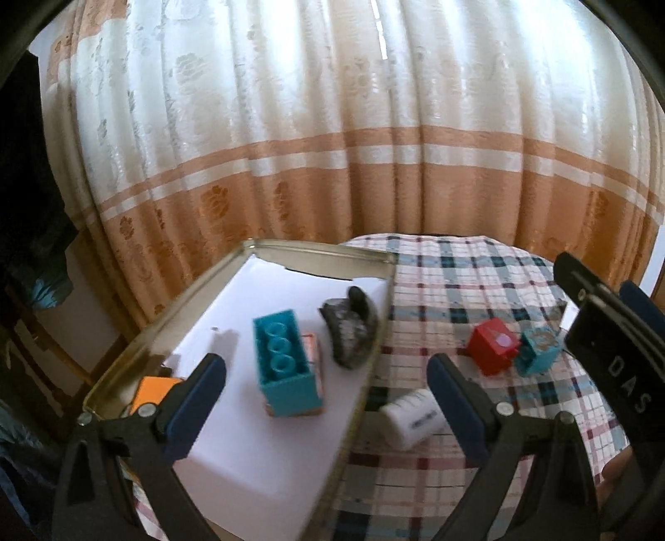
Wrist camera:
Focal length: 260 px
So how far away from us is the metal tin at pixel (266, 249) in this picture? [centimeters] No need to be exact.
About 33 centimeters.

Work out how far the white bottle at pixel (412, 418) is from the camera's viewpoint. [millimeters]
About 136 millimeters.

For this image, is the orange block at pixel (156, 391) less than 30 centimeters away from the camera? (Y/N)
Y.

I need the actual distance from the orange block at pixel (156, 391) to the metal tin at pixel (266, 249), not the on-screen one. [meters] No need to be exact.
About 0.22 meters.

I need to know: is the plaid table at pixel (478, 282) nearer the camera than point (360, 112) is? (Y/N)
Y.

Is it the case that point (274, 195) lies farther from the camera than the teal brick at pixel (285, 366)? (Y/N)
Y.

